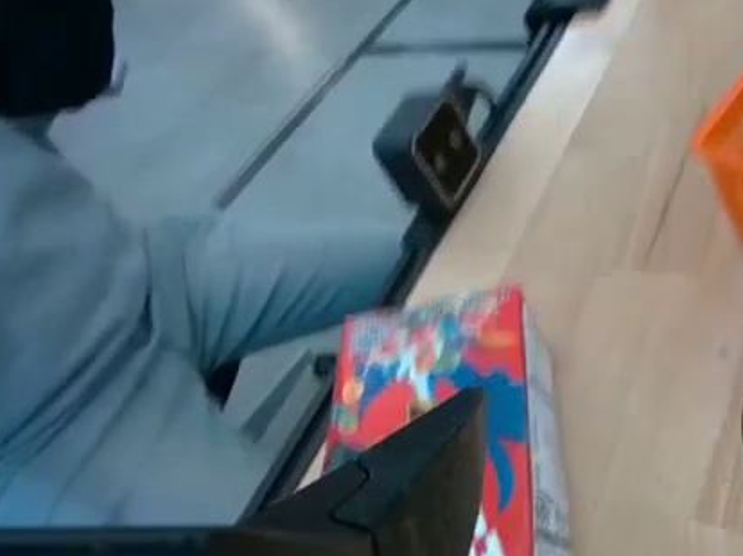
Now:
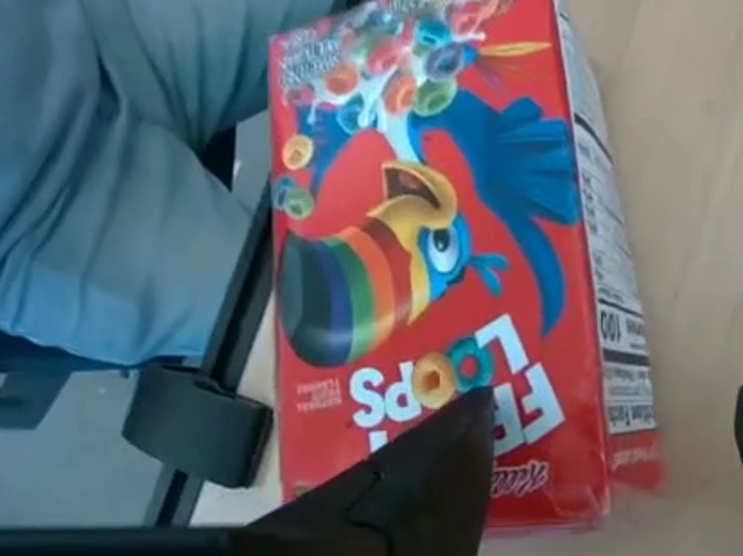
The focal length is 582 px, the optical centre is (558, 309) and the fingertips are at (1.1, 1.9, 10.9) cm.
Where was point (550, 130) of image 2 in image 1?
[514, 388]
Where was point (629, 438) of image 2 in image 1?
out of view
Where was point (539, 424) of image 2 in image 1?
out of view
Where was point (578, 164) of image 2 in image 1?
[529, 408]
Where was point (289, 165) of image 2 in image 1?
[345, 399]
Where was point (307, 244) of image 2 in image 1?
[349, 451]
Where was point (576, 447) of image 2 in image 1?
out of view
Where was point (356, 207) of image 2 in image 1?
[386, 428]
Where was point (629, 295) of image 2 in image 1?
[558, 495]
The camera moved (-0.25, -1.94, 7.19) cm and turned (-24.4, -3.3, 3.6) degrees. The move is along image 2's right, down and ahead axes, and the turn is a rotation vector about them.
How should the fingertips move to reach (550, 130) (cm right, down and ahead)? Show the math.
Match in image 1: (514, 388)
Lens distortion: small
With the camera's turn undone = (514, 388) rotated by (24.4, 3.3, -3.6) degrees = (544, 137)
Parallax in y = 137 - 130 = 7 px, too small to triangulate
Depth ~ 11.8 cm
Right of the camera = (x - centre x) * depth / focal length = (550 - 558) * 11.8 / 582 = -0.2 cm
Down from the camera = (y - centre y) * depth / focal length = (130 - 309) * 11.8 / 582 = -3.6 cm
Offset = (right, down, depth) - fingertips = (-0.2, -3.6, 11.8) - (1.1, 1.9, 10.9) = (-1.3, -5.5, 0.9) cm
Between the fingers? no
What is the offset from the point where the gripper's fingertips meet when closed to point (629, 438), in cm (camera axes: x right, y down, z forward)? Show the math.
Match in image 1: out of view, so can't triangulate
Depth ~ 11.7 cm
Right of the camera = (x - centre x) * depth / focal length = (629 - 558) * 11.7 / 582 = 1.4 cm
Down from the camera = (y - centre y) * depth / focal length = (438 - 309) * 11.7 / 582 = 2.6 cm
Offset = (right, down, depth) - fingertips = (1.4, 2.6, 11.7) - (1.1, 1.9, 10.9) = (0.3, 0.7, 0.8) cm
Between the fingers? yes
